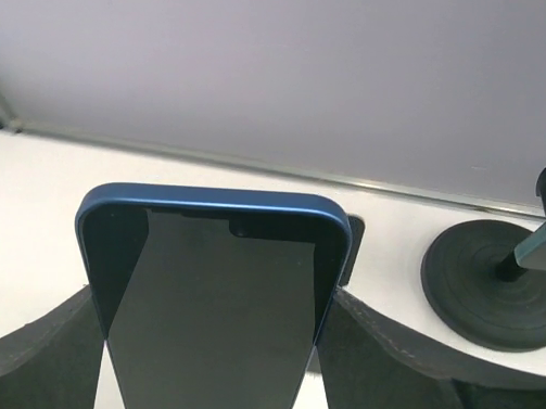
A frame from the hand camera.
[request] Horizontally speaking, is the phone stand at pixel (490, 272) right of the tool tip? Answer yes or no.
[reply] yes
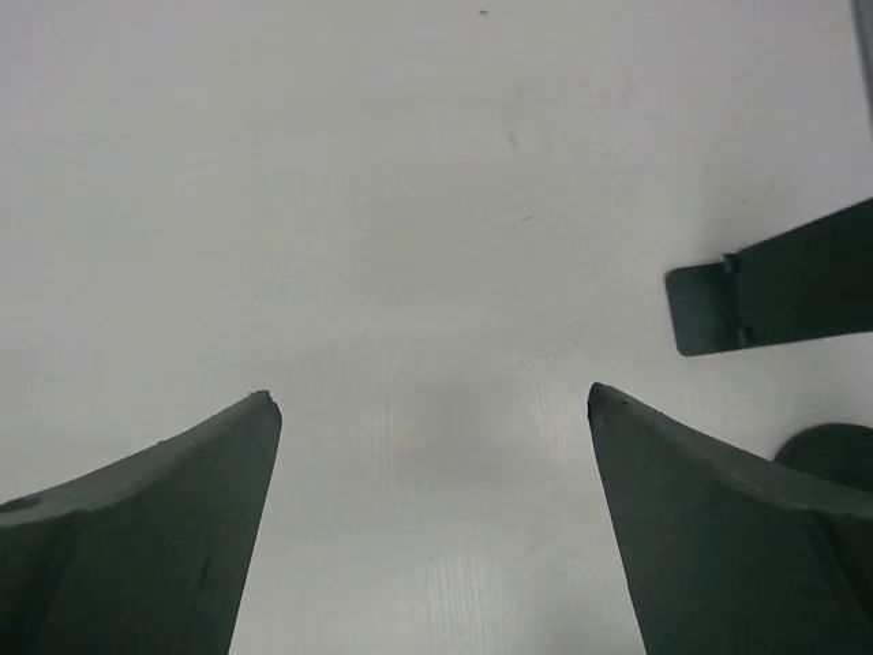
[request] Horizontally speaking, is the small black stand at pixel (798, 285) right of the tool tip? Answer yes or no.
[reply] yes
